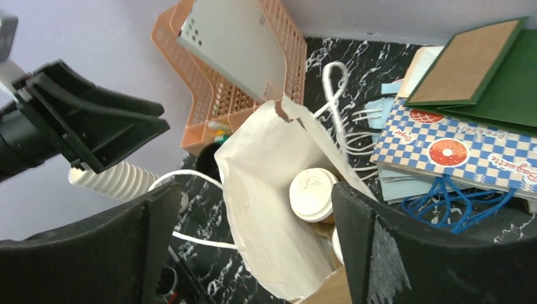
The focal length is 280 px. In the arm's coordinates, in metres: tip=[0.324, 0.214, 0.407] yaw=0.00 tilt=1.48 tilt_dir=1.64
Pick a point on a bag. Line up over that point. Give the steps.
Bag: pixel (280, 144)
Spot straight below the gripper: (403, 281)
Offset right in the image: about -0.086 m
Offset up in the image: about 0.170 m
Image right, in the arm's axes = (cos(yaw), sin(yaw)) = (cos(0.00), sin(0.00)) = (1.000, 0.000)
Image up, in the arm's axes = (-sin(yaw), cos(yaw)) = (0.000, 1.000)
Move = offset right * image right + offset up * image up = -0.086 * (1.000, 0.000) + 0.170 * (0.000, 1.000) = (-0.086, 0.170) m
New position = tip + move = (0.324, 0.214) + (-0.086, 0.170) = (0.238, 0.384) m
Length of the move = sqrt((-0.086)^2 + 0.170^2) = 0.191 m
Lined up already (within 0.02 m)? 0.191 >= 0.02, so no
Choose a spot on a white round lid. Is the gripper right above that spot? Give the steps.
White round lid: pixel (310, 189)
Spot straight below the gripper: (403, 281)
Offset right in the image: about -0.083 m
Offset up in the image: about 0.129 m
Image right, in the arm's axes = (cos(yaw), sin(yaw)) = (cos(0.00), sin(0.00)) = (1.000, 0.000)
Image up, in the arm's axes = (-sin(yaw), cos(yaw)) = (0.000, 1.000)
Move = offset right * image right + offset up * image up = -0.083 * (1.000, 0.000) + 0.129 * (0.000, 1.000) = (-0.083, 0.129) m
New position = tip + move = (0.324, 0.214) + (-0.083, 0.129) = (0.241, 0.343) m
Length of the move = sqrt((-0.083)^2 + 0.129^2) = 0.153 m
Lined up (within 0.02 m)? 0.153 >= 0.02, so no
